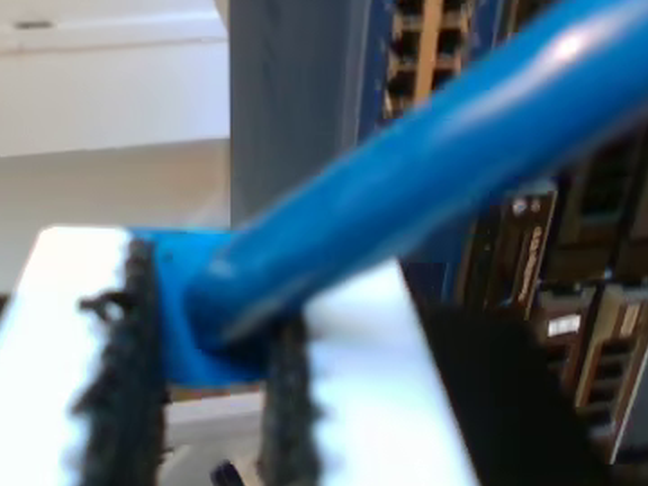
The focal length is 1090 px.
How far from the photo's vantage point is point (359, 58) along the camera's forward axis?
1.142 ft

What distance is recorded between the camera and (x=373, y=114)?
14.10 inches

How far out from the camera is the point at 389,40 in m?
0.34

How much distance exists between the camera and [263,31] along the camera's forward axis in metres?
0.49

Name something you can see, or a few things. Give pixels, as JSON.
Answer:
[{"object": "blue cable", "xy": [519, 103]}]

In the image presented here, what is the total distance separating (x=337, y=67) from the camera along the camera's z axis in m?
0.37

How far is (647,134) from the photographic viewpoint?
378 millimetres

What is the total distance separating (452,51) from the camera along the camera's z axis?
13.81 inches

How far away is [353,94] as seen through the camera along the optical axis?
358mm
